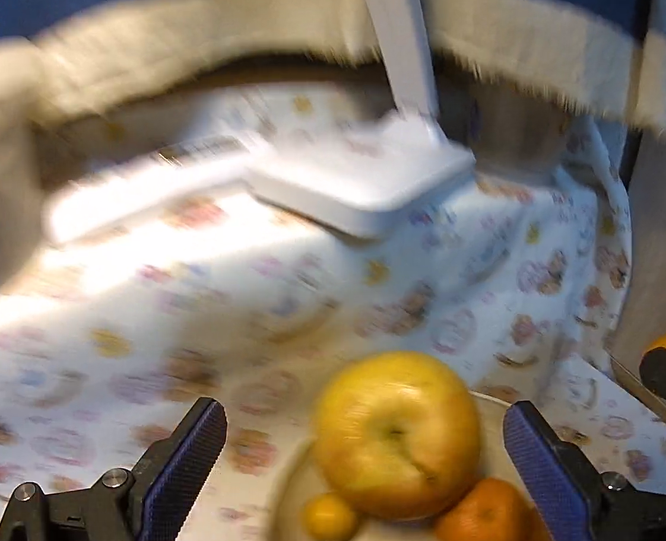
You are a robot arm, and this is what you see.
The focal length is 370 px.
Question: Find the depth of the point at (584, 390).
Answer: The camera is 278 mm from the point at (584, 390).

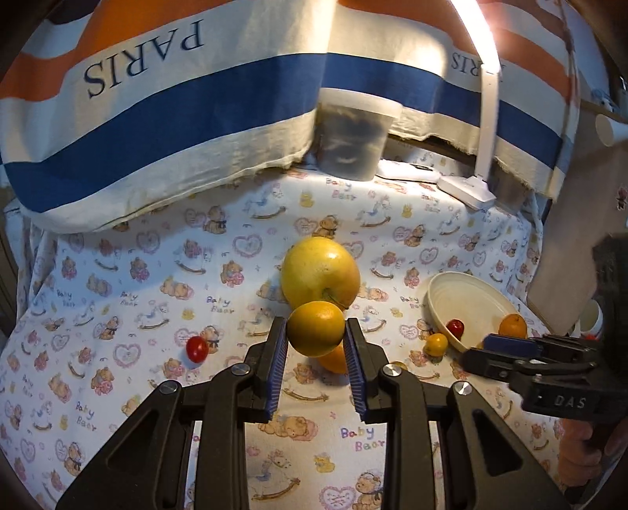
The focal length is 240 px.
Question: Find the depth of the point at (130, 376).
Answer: The camera is 167 mm from the point at (130, 376).

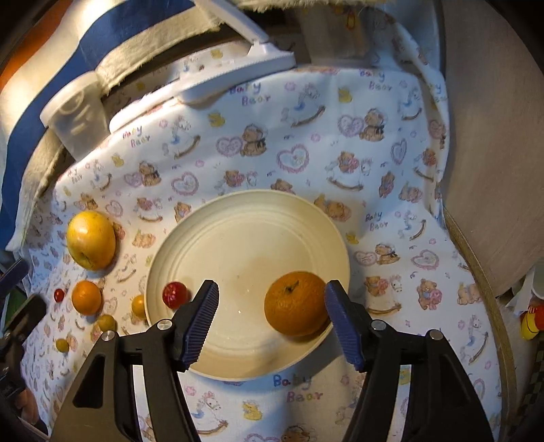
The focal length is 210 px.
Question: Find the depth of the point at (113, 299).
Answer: The camera is 206 mm from the point at (113, 299).

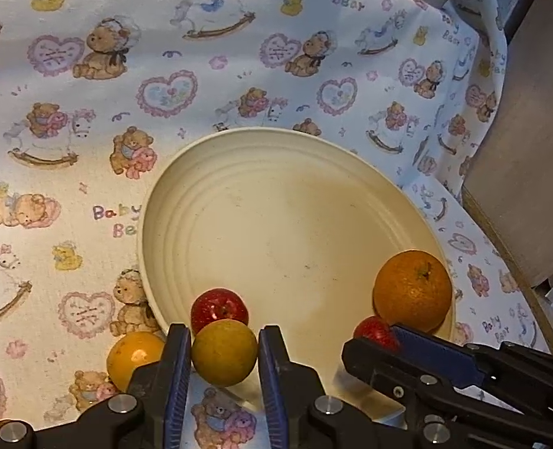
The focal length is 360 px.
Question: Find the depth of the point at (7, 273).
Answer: The camera is 149 mm from the point at (7, 273).

